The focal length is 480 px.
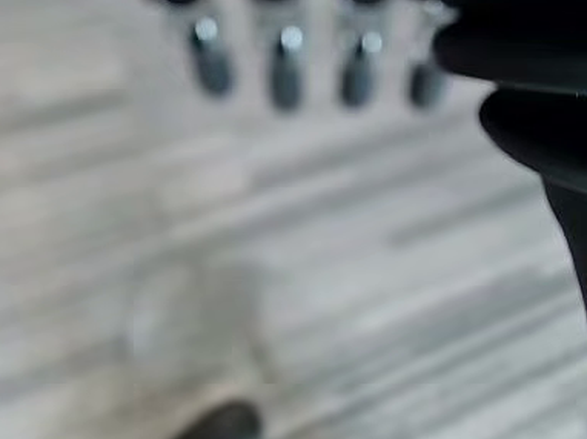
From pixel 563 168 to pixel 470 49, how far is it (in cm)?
2.7

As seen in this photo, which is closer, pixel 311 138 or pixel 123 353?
pixel 123 353

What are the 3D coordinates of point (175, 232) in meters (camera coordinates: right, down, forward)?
(-0.135, 0.014, 0.578)

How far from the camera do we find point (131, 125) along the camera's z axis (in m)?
0.597

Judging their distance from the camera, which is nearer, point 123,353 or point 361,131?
point 123,353

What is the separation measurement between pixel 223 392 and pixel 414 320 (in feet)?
0.792

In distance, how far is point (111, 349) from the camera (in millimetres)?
546

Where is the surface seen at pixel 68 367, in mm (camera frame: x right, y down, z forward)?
(-231, 152, 537)

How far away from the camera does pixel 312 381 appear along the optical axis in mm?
573

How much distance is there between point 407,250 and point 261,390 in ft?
0.801

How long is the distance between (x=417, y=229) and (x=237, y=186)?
0.787 feet

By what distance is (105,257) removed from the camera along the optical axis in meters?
0.562

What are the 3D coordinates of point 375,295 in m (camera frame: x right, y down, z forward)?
(0.104, 0.095, 0.601)

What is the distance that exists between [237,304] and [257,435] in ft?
0.469

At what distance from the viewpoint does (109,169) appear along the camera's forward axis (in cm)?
58.3

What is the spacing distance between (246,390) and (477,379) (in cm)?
28.9

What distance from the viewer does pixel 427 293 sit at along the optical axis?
613 mm

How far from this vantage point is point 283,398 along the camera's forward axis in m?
0.565

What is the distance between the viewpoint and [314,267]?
1.952 feet

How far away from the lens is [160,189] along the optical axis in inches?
23.07
